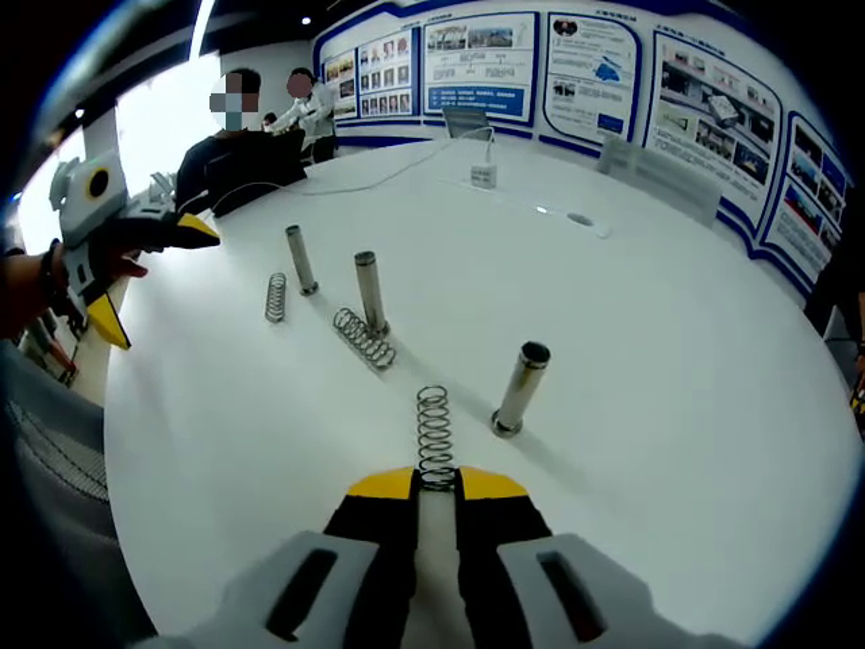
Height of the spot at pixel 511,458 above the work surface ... 0.0 cm
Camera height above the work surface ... 13.3 cm
